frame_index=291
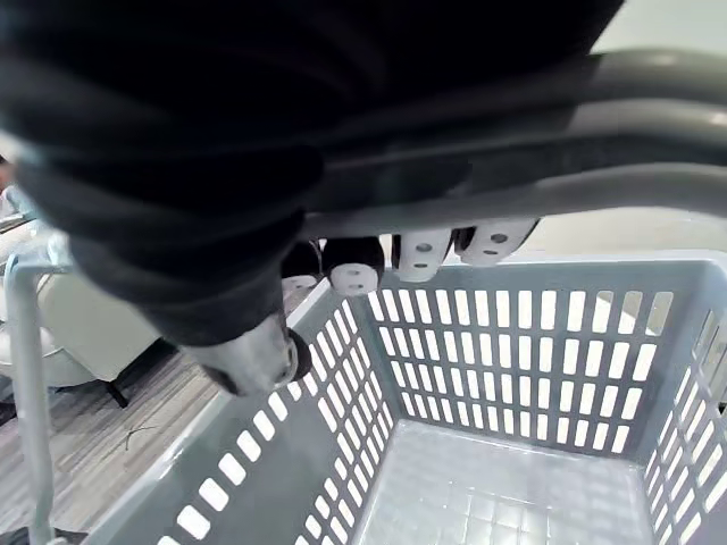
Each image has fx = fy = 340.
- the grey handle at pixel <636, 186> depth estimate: 5.5 cm
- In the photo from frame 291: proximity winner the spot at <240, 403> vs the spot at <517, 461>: the spot at <240, 403>
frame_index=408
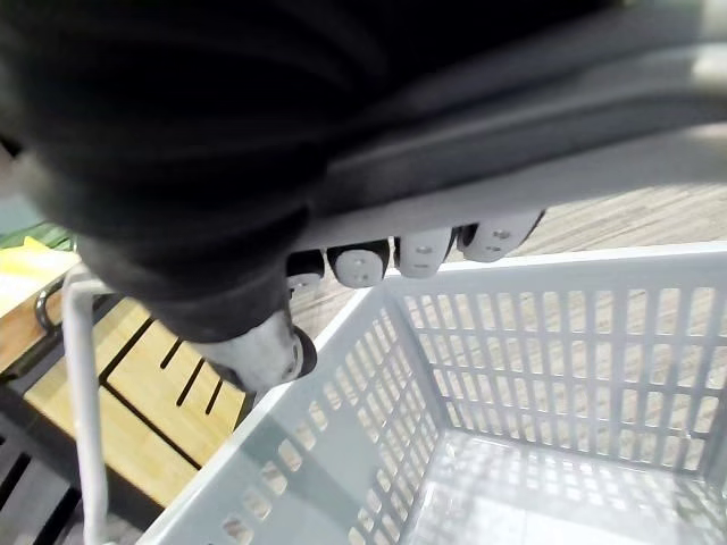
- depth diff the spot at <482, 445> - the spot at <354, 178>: 26.8 cm
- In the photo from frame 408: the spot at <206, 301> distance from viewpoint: 6.4 cm
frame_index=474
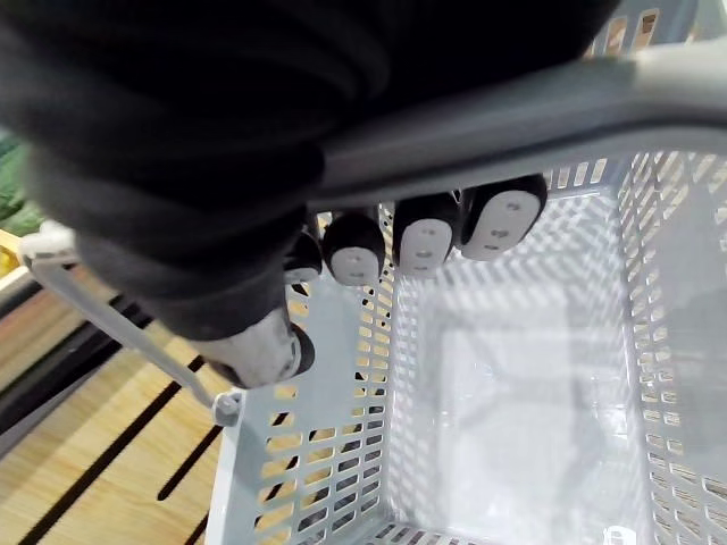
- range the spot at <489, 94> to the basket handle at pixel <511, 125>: 0.6 cm
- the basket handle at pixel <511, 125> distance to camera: 5.5 cm
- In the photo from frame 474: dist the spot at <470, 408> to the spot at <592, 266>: 16.7 cm
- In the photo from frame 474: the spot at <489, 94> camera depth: 5.5 cm
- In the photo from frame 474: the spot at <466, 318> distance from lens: 34.2 cm
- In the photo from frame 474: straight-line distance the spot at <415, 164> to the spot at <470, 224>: 3.7 cm
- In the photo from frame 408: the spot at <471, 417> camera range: 33.1 cm
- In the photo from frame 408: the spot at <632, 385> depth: 23.3 cm
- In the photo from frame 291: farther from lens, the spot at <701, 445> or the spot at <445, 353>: the spot at <445, 353>
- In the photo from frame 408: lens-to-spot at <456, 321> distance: 27.8 cm
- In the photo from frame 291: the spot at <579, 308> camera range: 22.1 cm
